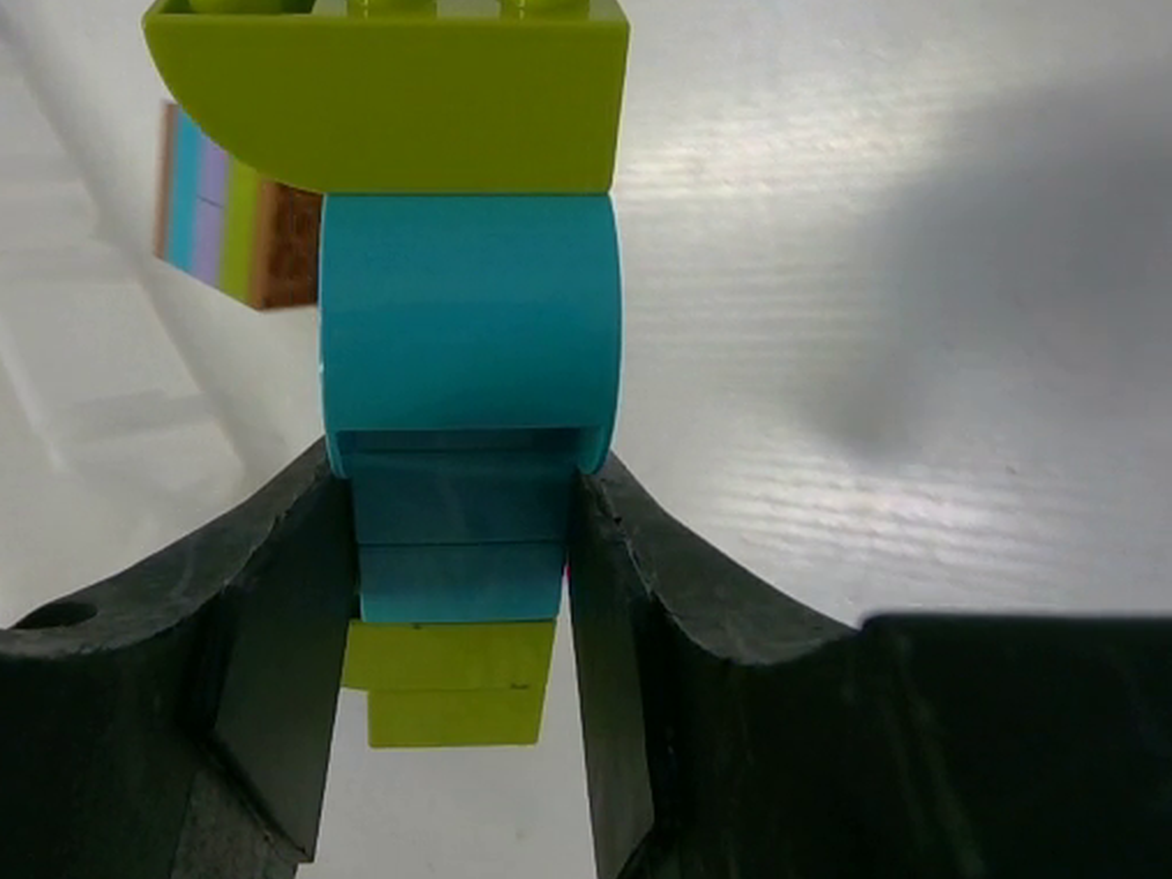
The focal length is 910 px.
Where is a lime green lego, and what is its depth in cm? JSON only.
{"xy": [481, 84], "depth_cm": 9.9}
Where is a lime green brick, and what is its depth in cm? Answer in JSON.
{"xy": [403, 720], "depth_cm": 15.5}
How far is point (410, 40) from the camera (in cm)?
9.6
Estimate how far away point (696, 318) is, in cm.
24.4
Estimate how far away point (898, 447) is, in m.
0.21
